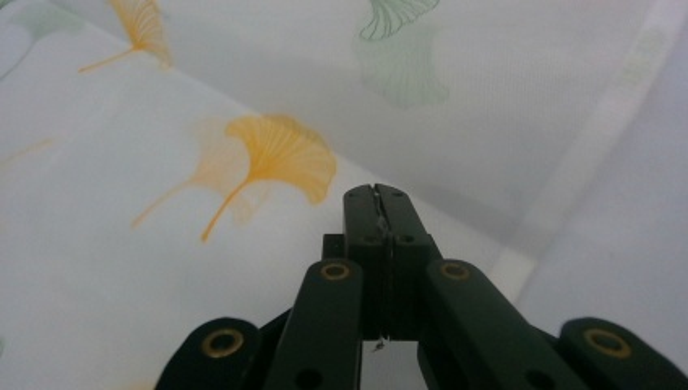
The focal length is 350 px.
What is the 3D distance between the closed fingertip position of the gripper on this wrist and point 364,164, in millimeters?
30

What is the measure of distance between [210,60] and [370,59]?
3.14 inches

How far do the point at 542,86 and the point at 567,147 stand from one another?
28 millimetres

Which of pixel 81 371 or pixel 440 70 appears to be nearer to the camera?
pixel 81 371

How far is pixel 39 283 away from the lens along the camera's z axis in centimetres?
13.7

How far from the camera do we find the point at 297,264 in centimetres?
12.5

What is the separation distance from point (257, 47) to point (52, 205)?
11.5cm

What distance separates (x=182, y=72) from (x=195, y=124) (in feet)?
0.113

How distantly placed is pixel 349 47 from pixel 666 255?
0.141 m

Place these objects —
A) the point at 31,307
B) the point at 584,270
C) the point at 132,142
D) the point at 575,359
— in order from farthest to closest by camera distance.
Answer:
the point at 132,142 > the point at 31,307 > the point at 584,270 > the point at 575,359

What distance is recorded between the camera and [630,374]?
49 mm

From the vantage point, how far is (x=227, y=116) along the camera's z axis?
15.7cm

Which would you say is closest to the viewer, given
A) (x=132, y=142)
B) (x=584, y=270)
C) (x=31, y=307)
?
(x=584, y=270)

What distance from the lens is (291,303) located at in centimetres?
12.0

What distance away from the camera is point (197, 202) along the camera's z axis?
0.142 m

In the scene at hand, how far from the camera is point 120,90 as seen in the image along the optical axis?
17.5 centimetres

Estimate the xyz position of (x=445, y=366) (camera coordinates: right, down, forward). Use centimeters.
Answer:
(1.8, 3.1, 6.4)

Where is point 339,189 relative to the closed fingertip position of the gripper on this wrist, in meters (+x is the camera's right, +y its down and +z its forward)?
(-0.010, -0.009, 0.022)

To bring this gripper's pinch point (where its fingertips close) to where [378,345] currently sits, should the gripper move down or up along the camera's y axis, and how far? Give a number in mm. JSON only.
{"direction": "down", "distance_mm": 38}

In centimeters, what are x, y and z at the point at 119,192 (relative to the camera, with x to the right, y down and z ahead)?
(-9.6, -0.1, 15.0)

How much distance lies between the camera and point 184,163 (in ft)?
0.495

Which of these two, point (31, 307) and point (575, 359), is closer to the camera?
point (575, 359)

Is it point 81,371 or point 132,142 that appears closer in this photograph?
point 81,371

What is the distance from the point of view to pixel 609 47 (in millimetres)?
143

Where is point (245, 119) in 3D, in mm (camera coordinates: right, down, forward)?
(-43, -33, 155)

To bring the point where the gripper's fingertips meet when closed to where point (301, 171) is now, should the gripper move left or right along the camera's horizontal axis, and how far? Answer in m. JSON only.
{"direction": "left", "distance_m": 0.026}
